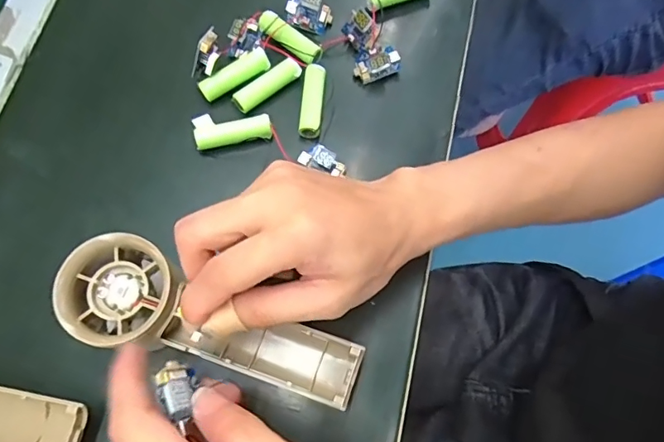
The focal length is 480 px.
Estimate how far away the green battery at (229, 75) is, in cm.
32.8
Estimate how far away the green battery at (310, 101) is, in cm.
32.4
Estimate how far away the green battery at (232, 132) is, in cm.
32.1
